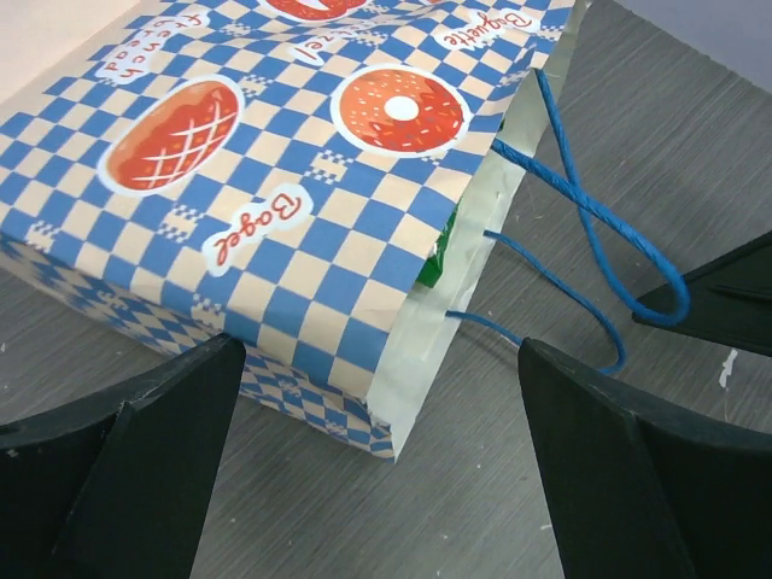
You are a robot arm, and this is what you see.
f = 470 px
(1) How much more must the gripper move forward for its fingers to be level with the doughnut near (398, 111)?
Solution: about 72 mm
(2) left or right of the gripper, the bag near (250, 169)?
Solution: left
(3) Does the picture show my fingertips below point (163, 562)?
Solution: no
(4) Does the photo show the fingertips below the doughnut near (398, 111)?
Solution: yes
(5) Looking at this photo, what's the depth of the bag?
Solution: about 159 mm
